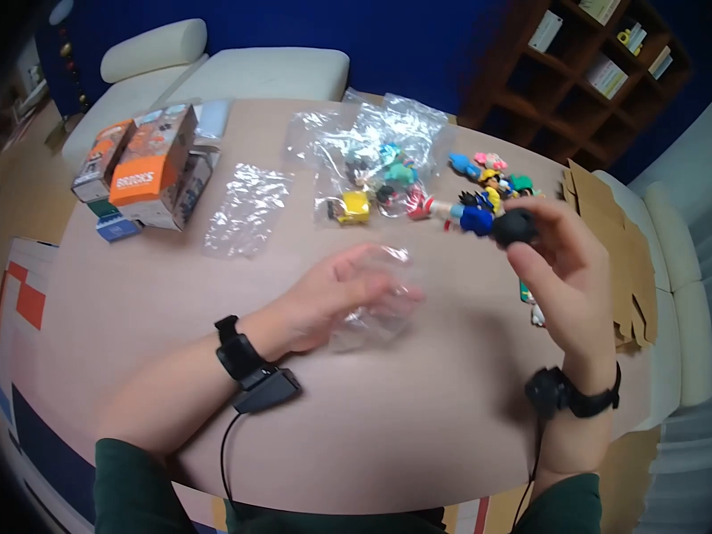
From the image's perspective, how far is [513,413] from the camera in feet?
0.861

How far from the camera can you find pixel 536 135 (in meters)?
1.309

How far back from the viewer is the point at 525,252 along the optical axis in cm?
15.4

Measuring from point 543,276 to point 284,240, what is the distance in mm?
290

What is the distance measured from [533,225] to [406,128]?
0.256m

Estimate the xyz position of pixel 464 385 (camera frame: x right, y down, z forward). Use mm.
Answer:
(119, 134, 269)

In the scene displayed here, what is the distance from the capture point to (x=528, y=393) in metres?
0.193

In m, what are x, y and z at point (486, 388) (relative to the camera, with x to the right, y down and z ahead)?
(0.149, 0.141, 0.267)

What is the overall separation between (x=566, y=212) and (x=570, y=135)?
5.879 feet

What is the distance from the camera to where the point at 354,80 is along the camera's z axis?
1782 millimetres

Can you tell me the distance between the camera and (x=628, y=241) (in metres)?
0.353

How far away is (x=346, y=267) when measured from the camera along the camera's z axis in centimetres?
25.6

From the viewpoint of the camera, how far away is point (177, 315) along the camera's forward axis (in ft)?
0.830

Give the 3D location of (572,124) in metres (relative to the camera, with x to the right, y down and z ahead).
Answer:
(1.309, -0.896, 1.113)

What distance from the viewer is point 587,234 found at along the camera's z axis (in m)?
0.134

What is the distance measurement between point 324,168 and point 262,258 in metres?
0.154
